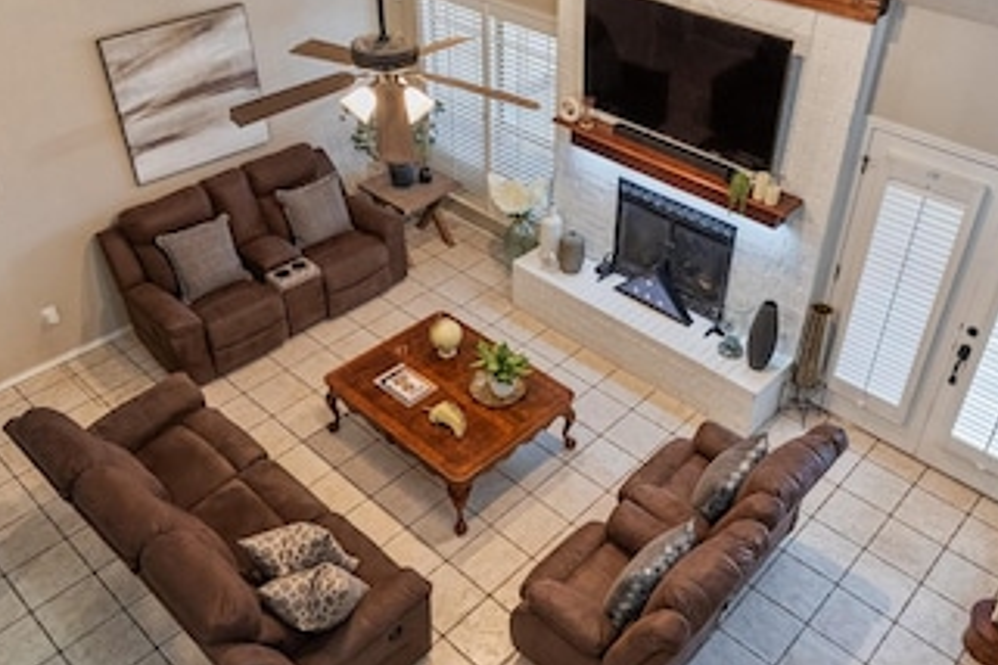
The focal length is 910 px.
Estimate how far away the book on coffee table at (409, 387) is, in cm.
548.8
